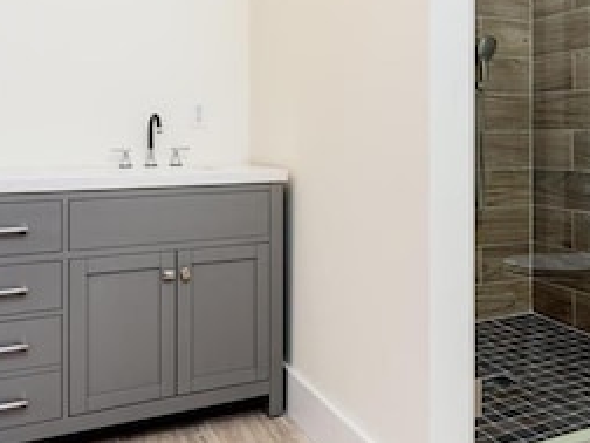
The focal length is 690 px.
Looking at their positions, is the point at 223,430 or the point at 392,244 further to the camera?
the point at 223,430

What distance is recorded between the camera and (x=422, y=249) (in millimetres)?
1674

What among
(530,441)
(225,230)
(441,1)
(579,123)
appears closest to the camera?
(441,1)

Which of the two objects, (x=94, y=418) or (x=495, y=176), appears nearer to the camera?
(x=94, y=418)

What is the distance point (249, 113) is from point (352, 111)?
0.97 meters

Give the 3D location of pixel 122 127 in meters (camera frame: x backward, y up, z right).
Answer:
(-2.72, 0.38, -0.66)

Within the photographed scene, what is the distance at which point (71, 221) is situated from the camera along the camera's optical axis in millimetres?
2203

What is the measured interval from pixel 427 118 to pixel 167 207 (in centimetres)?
103

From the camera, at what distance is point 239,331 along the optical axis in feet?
8.09

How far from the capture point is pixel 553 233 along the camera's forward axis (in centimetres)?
298

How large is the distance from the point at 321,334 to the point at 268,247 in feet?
1.22

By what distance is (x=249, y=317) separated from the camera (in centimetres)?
247

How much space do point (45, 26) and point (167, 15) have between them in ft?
1.48

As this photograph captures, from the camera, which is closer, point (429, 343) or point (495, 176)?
point (429, 343)

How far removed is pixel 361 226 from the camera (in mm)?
1982

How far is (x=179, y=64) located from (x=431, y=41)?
4.73ft

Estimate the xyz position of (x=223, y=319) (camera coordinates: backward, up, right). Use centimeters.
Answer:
(-244, -32, -23)

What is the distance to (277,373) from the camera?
252 cm

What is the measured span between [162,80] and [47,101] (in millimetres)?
430

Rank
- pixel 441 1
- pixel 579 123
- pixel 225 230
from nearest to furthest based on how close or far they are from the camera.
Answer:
pixel 441 1 → pixel 225 230 → pixel 579 123

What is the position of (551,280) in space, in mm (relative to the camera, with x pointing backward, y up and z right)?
(-2996, -244, 1121)

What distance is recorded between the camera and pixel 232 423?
2512mm

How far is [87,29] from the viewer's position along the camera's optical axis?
261cm
